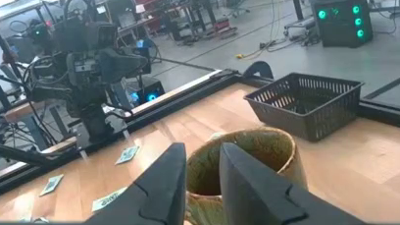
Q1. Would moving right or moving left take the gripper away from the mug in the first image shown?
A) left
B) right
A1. A

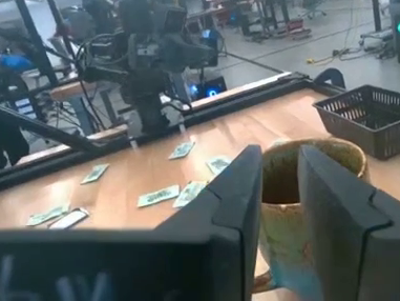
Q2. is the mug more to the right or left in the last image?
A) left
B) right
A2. B

